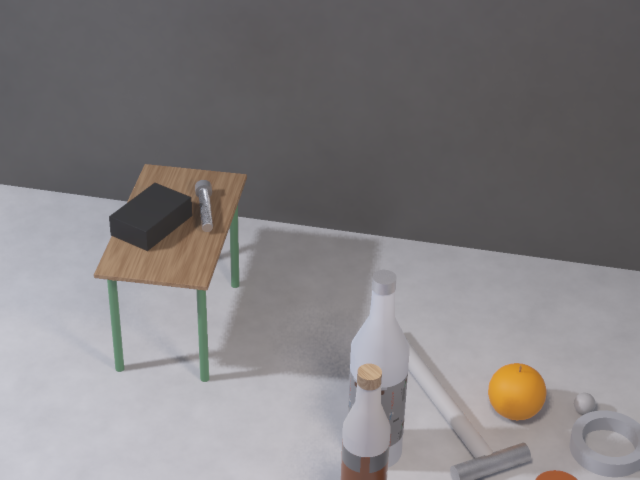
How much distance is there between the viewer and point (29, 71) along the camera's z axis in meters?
2.233

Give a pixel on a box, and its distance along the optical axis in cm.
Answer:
(150, 216), 192.3 cm

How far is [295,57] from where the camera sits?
6.946 ft

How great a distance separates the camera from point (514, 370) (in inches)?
75.23

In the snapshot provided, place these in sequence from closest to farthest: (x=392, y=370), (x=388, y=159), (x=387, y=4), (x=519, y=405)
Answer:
(x=392, y=370), (x=519, y=405), (x=387, y=4), (x=388, y=159)

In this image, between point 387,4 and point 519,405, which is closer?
point 519,405

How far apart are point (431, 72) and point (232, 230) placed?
1.267 ft

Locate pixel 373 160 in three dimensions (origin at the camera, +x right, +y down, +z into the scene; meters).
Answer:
(0.086, -0.127, 2.199)

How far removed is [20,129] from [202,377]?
601mm

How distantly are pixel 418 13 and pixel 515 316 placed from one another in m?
0.488

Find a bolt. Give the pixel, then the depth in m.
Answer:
(204, 203), 1.977 m

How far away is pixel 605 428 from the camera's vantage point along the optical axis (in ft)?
6.310

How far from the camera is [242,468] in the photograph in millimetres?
1853

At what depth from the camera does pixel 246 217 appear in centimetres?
231.8

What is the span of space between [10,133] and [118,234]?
0.484m

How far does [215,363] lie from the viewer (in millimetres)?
2022

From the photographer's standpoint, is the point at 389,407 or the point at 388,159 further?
the point at 388,159

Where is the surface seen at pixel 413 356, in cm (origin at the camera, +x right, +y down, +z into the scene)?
(13.6, 17.0, 200.4)

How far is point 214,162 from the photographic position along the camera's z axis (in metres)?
2.265
